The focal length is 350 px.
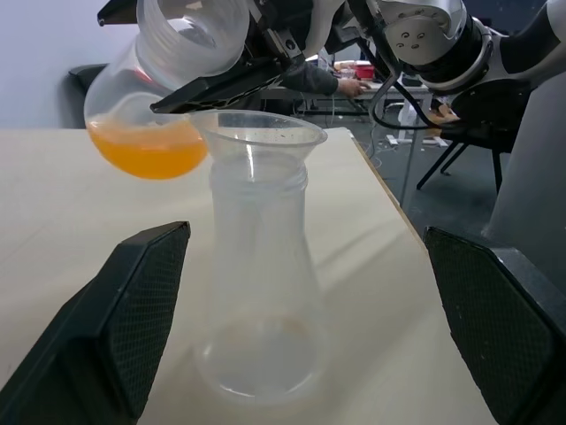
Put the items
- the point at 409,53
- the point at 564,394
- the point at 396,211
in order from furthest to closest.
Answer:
1. the point at 396,211
2. the point at 409,53
3. the point at 564,394

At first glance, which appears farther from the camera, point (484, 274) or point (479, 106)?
point (479, 106)

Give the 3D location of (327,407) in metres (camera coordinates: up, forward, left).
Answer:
(-0.106, 0.188, -0.025)

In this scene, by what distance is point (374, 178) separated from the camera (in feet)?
1.57

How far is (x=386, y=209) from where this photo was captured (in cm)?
40.0

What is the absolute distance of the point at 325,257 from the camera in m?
0.31

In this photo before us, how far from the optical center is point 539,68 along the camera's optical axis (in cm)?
28.2

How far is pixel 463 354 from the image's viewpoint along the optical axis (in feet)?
0.26

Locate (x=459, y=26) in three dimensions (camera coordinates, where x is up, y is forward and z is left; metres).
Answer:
(0.144, 0.265, -0.136)

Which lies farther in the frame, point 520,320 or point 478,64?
point 478,64

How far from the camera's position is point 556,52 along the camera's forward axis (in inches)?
10.61

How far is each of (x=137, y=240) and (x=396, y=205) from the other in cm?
37.6

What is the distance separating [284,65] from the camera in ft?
0.62

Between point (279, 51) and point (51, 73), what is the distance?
900mm

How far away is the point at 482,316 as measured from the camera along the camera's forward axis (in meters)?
0.07

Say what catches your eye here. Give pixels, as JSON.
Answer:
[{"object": "larger clear flask", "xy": [187, 36]}, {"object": "orange liquid", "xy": [146, 150]}, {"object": "clear funnel", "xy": [258, 142]}, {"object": "bottle", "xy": [257, 293]}]

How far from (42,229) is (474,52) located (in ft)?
1.41

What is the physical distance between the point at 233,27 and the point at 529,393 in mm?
183
